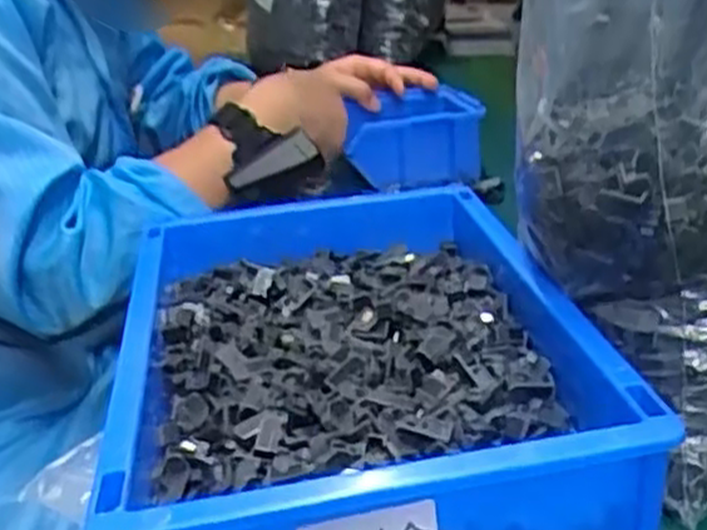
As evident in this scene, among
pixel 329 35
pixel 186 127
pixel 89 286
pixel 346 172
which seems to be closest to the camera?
pixel 89 286

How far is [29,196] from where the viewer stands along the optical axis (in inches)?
23.89

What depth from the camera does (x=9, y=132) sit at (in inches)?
24.28

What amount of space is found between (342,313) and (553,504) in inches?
7.36

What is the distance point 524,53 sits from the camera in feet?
1.269

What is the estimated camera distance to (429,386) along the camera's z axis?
15.29 inches

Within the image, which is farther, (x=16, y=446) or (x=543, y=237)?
(x=16, y=446)

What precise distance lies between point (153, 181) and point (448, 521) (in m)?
0.411

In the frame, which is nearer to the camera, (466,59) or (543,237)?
(543,237)

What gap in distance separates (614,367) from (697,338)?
0.051m

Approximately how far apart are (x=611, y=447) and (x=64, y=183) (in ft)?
1.522

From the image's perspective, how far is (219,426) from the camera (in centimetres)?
39.5

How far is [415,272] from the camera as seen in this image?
0.517 meters

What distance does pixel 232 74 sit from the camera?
0.997 m

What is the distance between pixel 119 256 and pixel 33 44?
0.619 ft

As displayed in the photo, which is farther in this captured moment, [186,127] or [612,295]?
[186,127]

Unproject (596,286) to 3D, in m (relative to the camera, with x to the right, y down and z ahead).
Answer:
(0.113, 0.010, 0.402)

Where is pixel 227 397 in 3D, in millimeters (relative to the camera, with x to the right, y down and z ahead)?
(-59, 63, 418)

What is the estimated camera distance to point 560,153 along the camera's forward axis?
40.9cm

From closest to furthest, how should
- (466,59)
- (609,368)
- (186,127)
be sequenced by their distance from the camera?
(609,368) → (186,127) → (466,59)

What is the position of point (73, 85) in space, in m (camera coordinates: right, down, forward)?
(-0.239, -0.153, 0.767)

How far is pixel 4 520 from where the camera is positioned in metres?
0.690

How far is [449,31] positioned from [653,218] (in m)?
1.360
